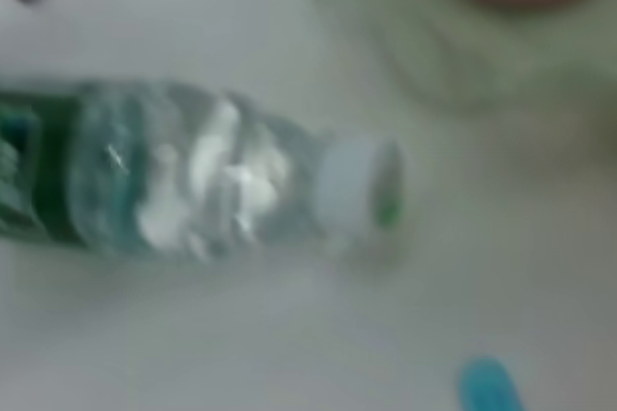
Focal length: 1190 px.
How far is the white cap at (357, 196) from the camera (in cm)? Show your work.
Real span: about 3.1 cm
Edge pixels: (357, 137), (357, 242)
Span in pixels = 242 - 137 = 105 px
Distance from the camera = focal length * real span / span in pixels = 1190 * 3.1 / 105 = 35.1 cm
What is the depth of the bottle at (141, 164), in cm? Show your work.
Real span: about 5.6 cm
Edge pixels: (137, 257), (146, 82)
Span in pixels = sqrt((146 - 137)^2 + (257 - 82)^2) = 175 px
Distance from the camera = focal length * real span / span in pixels = 1190 * 5.6 / 175 = 38.1 cm
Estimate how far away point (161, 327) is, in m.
0.387
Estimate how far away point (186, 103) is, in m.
0.370
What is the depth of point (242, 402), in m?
0.360
